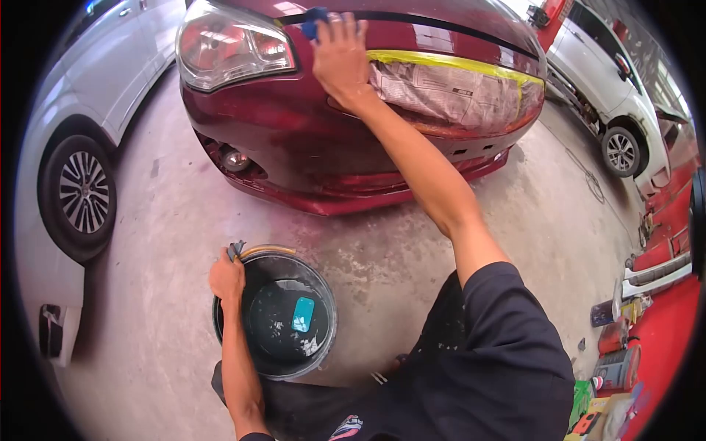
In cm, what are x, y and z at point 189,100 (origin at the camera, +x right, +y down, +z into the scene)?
(-43.8, -32.0, 39.3)

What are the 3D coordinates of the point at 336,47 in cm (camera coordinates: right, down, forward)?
(-3.6, -28.4, 28.0)

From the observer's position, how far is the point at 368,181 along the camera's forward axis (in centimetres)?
66.0

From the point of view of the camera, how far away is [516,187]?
4.013 ft

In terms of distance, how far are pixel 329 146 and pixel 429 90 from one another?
0.365 m

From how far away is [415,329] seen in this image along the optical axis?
0.773 metres

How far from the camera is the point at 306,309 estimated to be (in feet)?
2.207

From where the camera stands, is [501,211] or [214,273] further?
[501,211]

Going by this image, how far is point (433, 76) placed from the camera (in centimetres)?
37.3

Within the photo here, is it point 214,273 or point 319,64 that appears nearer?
point 319,64

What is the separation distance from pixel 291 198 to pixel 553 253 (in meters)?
1.535

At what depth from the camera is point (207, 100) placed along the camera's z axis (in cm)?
38.2

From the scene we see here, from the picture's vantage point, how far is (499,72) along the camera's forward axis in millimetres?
377

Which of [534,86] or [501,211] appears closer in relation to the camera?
[534,86]

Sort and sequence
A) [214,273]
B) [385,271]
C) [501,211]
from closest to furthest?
[214,273]
[385,271]
[501,211]

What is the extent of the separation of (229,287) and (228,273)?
3.3 centimetres

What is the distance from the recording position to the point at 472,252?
242 mm

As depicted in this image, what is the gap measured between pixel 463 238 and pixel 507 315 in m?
0.116

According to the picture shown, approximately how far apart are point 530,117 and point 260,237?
1.178m

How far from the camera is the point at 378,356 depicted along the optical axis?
0.704 meters

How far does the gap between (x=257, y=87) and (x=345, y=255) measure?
673mm

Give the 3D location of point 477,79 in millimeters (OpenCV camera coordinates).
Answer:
(262, -324, 378)

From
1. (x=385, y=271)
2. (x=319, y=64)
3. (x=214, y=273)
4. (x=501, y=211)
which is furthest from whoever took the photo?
(x=501, y=211)
